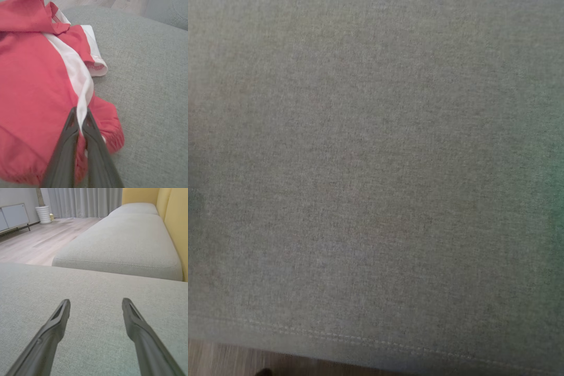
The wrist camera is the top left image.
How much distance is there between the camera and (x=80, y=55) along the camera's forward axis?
0.13 m

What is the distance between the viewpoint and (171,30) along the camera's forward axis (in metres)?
0.22

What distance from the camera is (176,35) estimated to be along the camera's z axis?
0.21 metres

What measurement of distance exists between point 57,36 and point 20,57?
0.05m

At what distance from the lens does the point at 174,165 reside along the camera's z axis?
103 millimetres

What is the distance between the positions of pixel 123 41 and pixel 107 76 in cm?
7.2

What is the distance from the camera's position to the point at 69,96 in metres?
0.11

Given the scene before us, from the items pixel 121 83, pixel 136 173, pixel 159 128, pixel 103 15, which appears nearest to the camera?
pixel 136 173

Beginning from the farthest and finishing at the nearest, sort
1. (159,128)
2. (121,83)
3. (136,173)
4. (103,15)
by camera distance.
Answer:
(103,15)
(121,83)
(159,128)
(136,173)

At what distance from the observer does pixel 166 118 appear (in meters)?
0.12

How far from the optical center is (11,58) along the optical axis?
0.396ft

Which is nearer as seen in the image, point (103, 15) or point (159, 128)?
point (159, 128)

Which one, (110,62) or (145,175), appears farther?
(110,62)

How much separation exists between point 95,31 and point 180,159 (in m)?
0.18

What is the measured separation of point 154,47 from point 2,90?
0.634 feet

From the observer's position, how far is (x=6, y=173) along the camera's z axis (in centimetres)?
7.9

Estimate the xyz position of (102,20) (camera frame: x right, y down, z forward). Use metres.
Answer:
(0.014, -0.121, 0.217)

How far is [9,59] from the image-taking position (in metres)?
0.12

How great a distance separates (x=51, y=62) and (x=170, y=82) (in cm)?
13.0

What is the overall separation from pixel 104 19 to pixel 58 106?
0.18m

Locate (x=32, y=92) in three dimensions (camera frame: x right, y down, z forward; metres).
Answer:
(-0.053, -0.002, 0.106)

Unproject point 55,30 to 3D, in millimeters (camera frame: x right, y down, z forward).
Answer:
(-44, -72, 143)

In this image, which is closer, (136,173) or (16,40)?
(136,173)
